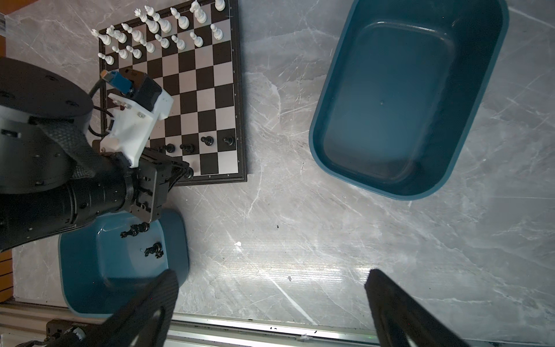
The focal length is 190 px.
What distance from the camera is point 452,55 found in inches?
10.57

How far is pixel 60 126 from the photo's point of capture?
11.9cm

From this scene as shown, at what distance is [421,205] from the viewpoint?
10.97 inches

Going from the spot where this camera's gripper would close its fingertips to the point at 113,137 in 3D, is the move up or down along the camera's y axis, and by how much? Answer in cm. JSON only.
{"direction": "up", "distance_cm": 8.1}

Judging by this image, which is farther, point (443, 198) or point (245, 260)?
point (245, 260)

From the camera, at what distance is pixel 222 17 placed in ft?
1.119

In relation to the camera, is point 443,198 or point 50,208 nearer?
point 50,208

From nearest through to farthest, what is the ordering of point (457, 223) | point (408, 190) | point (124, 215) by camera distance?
point (408, 190)
point (457, 223)
point (124, 215)

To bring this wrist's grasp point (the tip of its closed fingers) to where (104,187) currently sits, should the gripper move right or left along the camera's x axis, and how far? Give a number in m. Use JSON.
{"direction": "left", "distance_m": 0.157}

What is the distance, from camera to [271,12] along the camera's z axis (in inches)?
13.43

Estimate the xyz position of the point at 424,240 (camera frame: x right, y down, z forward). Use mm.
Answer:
(218, 96, 277)

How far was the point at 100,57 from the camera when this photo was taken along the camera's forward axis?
0.382 meters

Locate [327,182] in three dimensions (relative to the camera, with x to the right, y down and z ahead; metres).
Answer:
(0.090, 0.022, 0.312)

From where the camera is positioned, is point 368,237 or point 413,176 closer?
point 413,176

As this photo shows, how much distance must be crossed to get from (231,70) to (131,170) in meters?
0.219

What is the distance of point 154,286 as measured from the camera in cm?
8.0

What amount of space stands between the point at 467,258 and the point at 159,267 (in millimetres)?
505

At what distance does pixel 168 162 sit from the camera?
225 millimetres

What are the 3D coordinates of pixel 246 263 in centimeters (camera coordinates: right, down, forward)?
(-4.4, 15.7, 34.3)

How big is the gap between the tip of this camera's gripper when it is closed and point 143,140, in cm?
19.8

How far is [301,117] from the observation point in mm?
324

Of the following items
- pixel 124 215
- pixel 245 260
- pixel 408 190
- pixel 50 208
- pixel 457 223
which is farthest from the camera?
pixel 124 215

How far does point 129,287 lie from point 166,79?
39.3 centimetres

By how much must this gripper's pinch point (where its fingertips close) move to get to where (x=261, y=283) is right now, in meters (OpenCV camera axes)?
(-0.016, 0.136, 0.241)

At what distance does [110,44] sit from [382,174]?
0.570m

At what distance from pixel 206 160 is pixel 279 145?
131mm

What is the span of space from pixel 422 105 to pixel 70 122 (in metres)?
0.381
